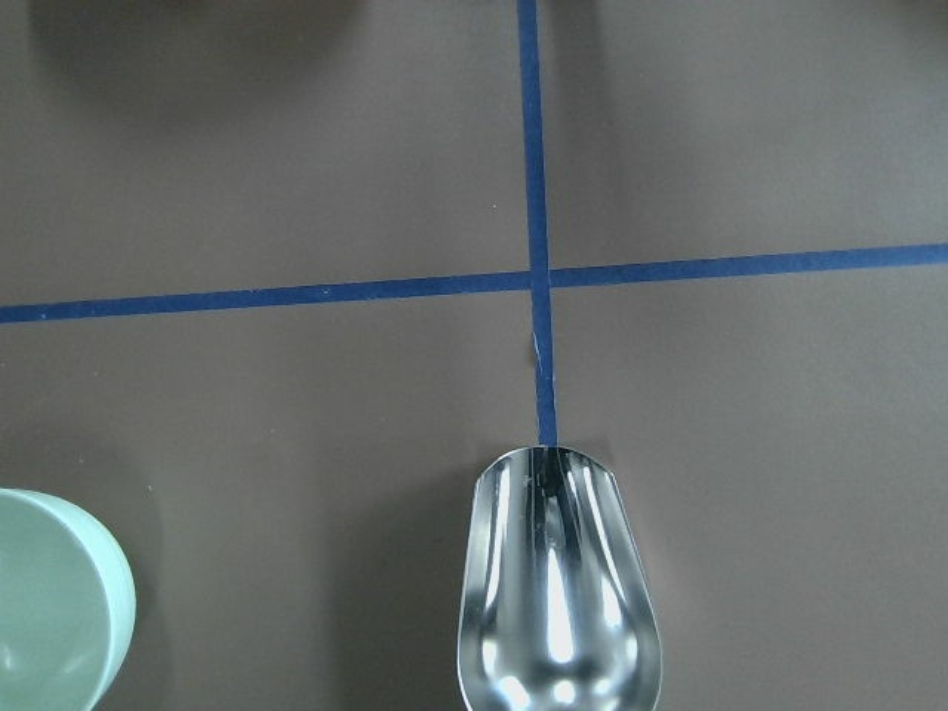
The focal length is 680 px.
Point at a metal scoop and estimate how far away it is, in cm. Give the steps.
Pixel: (557, 633)
Edge pixels: (465, 579), (643, 579)
Apparent span = 643 - 465 = 178 px
Real span ~ 9.1 cm
Distance = focal length * real span / apparent span = 680 * 9.1 / 178 = 34.8 cm
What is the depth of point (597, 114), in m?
0.37
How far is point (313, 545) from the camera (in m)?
0.38
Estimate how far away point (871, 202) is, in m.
0.36
